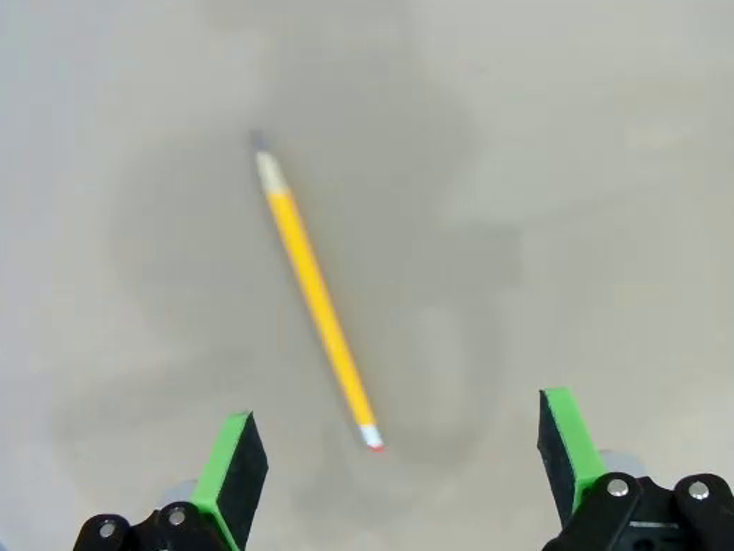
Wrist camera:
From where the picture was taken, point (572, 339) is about 23.8 centimeters away.
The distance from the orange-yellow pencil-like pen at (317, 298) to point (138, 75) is 12.2 centimeters.
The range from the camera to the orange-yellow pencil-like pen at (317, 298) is 21.6 centimeters.
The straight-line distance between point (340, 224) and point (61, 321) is 14.6 centimeters.
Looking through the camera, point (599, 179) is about 21.1 centimeters away.
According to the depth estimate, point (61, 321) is 21.9 centimeters from the camera.
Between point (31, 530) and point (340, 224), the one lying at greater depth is point (31, 530).
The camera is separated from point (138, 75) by 18.5 centimeters.
